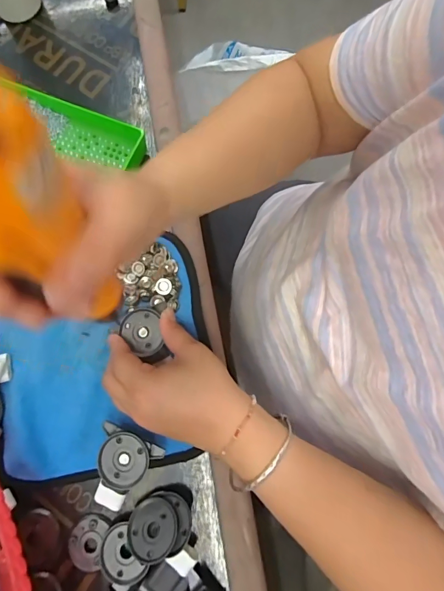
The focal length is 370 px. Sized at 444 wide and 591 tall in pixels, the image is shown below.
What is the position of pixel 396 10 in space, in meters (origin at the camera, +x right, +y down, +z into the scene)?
(0.112, -0.184, 0.219)

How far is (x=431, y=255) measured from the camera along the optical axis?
21.8 cm

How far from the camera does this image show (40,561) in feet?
1.134

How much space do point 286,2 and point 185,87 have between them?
1053 millimetres

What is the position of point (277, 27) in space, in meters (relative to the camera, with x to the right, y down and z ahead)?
(0.217, -1.056, 1.321)

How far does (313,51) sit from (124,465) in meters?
0.374

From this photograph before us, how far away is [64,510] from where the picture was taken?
349 millimetres

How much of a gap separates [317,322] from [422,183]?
0.442 ft

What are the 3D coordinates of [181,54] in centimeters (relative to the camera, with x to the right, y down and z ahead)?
(-17.1, -101.5, 140.3)

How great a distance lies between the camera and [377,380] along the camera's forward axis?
0.263m

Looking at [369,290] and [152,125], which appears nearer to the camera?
[369,290]

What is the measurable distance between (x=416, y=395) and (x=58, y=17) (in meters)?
0.541

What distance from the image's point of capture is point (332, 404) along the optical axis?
0.333 m

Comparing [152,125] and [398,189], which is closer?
[398,189]

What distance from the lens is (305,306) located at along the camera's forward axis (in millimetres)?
322

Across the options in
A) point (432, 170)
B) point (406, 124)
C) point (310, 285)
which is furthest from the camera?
point (310, 285)

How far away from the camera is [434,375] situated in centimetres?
22.8

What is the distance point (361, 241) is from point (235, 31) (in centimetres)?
149.8

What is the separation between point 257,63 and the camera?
1.836 ft

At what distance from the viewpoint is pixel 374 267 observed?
0.251 m

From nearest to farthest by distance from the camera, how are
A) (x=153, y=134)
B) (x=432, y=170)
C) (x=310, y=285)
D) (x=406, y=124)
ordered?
1. (x=432, y=170)
2. (x=406, y=124)
3. (x=310, y=285)
4. (x=153, y=134)

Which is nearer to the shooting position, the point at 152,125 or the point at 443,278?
the point at 443,278

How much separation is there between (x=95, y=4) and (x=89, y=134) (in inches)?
7.56
